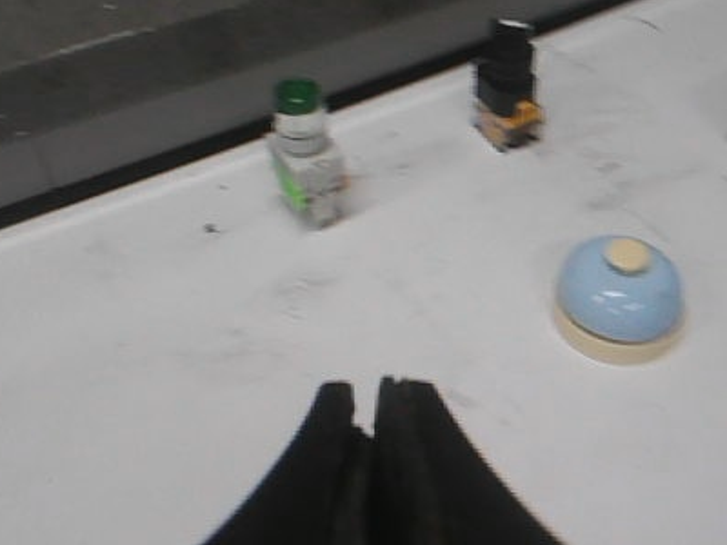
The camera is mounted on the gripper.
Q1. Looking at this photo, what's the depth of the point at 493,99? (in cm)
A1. 51.1 centimetres

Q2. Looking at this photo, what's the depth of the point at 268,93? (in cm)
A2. 54.1 centimetres

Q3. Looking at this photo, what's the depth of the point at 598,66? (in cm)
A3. 58.9 centimetres

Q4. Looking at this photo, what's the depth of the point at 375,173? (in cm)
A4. 52.2 centimetres

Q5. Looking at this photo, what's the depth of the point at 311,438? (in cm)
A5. 10.2 centimetres

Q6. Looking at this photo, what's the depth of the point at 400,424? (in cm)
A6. 10.3 centimetres

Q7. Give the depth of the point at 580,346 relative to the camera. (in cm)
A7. 42.2 centimetres

